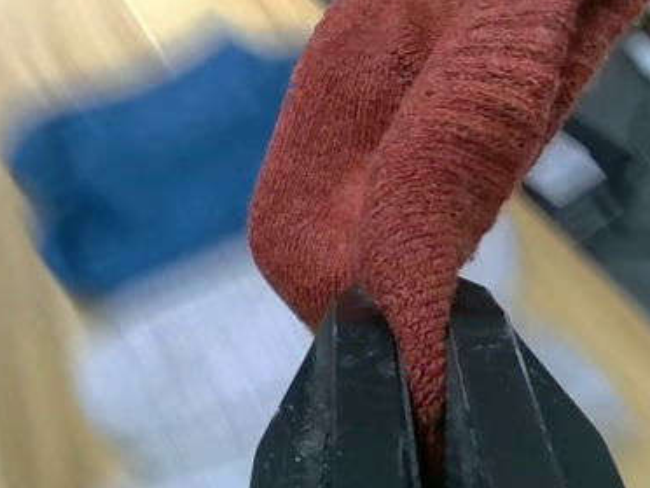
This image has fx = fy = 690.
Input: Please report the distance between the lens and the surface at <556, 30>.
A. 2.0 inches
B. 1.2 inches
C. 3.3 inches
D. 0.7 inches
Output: C
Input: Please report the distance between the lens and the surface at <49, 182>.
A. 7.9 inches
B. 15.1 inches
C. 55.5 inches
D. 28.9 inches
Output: B
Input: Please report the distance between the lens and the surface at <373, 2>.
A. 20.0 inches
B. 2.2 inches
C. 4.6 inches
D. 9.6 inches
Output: C
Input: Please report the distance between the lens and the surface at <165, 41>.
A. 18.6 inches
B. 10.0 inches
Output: A
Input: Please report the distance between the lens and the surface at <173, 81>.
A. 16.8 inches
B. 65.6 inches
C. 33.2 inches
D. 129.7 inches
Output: A
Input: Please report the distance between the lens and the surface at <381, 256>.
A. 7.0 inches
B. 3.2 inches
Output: B
